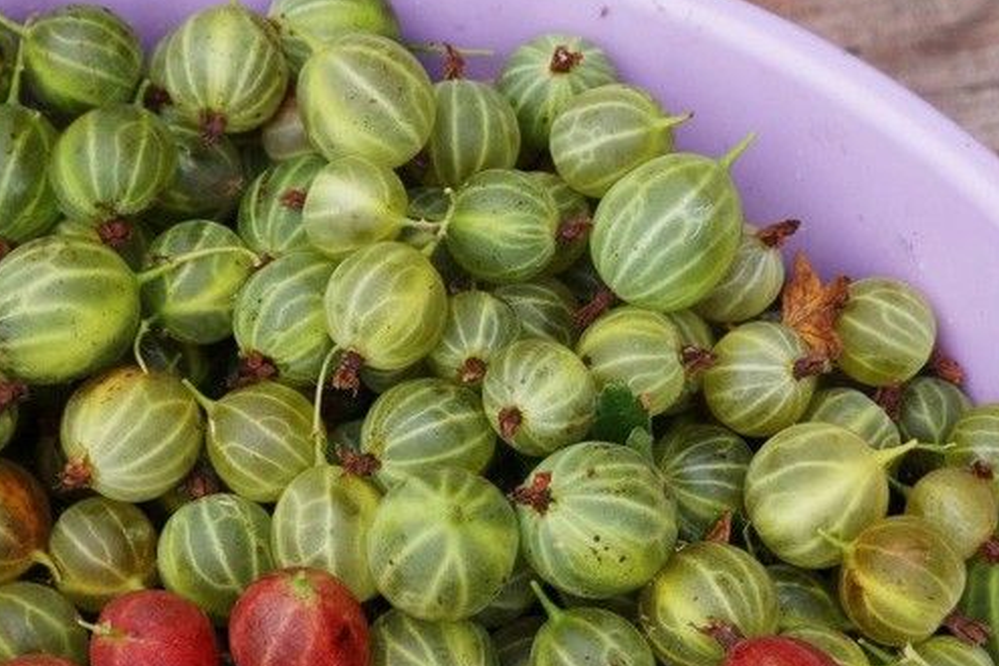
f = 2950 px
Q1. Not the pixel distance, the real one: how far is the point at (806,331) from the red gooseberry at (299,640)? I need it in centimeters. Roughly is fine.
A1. About 9 centimeters.

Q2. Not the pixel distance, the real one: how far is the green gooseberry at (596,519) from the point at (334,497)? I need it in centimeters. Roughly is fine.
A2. About 4 centimeters.

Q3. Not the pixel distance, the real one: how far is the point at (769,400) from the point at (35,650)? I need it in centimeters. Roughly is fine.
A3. About 11 centimeters.

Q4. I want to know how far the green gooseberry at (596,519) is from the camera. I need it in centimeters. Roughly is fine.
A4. About 39 centimeters.

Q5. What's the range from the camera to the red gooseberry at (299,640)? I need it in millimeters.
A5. About 388 millimeters.

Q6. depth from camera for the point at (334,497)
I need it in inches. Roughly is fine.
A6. About 16 inches.

